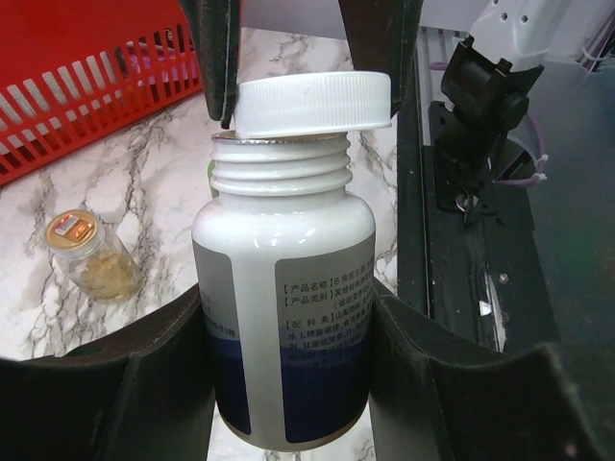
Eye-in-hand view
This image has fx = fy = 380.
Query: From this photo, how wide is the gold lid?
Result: 3.7 cm
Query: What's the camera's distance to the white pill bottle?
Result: 8.3 cm
